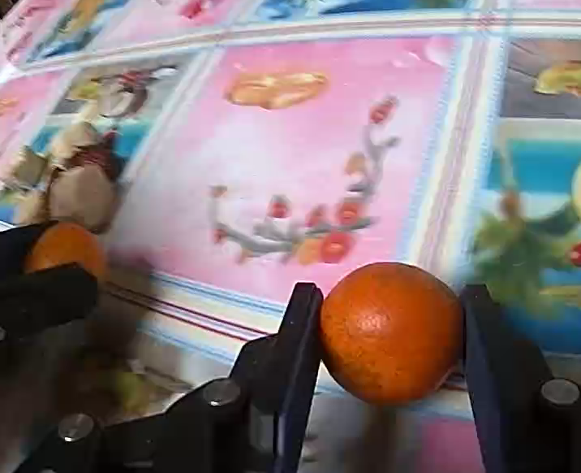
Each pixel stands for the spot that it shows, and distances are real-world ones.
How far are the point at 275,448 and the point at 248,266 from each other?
100 mm

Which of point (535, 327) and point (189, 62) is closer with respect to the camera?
point (535, 327)

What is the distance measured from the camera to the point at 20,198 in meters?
0.27

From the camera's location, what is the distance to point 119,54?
0.31 meters

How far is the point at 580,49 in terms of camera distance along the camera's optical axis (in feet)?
0.52

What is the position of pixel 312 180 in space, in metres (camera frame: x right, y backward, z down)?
(0.008, -0.180, -0.020)

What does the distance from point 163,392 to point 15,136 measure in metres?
0.25

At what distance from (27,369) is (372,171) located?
168mm

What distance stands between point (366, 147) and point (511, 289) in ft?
0.25

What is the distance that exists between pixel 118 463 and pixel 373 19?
211 millimetres

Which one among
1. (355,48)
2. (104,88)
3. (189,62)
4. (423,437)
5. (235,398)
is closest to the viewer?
(235,398)

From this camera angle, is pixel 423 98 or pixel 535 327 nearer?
pixel 535 327

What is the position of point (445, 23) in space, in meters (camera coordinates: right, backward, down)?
(0.066, -0.196, -0.092)

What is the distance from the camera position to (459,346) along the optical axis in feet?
0.34

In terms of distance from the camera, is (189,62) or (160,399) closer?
(160,399)

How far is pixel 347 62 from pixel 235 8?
0.11 meters

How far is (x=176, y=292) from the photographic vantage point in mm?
179

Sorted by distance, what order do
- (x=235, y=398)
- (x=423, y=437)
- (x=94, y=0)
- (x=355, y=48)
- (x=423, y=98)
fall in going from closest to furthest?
1. (x=235, y=398)
2. (x=423, y=437)
3. (x=423, y=98)
4. (x=355, y=48)
5. (x=94, y=0)

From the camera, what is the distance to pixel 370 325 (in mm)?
101

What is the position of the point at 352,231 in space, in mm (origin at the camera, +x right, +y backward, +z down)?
(20, -161, -2)

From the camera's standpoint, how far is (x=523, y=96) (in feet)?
0.52

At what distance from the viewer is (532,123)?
0.500 ft

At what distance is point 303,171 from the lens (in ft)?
0.60
